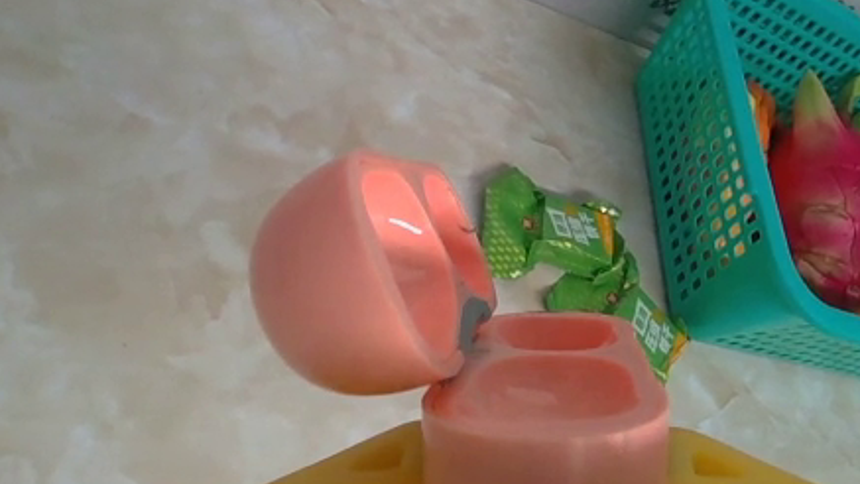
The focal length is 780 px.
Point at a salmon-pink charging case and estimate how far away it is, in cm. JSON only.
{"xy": [368, 272], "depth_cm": 5.8}
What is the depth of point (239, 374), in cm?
28.7
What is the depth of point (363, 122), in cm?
37.9
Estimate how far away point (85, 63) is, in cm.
31.0
